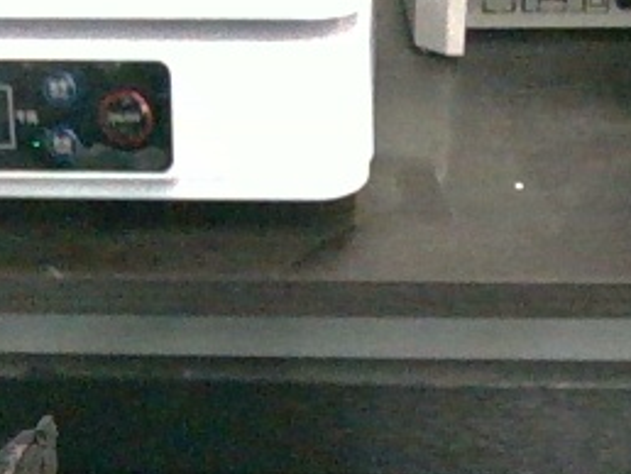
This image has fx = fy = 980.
[request] Estimate the real-world distance between the spot at pixel [116, 160] and the spot at pixel [302, 140].
[reply] 60 millimetres
[request] Compute the depth of the spot at pixel [370, 52] in camera coordinates.
[reply] 337 millimetres
[request] Say the depth of the spot at pixel [106, 233].
[reply] 347 millimetres
[request] depth of the spot at pixel [302, 140]
[reply] 322 millimetres
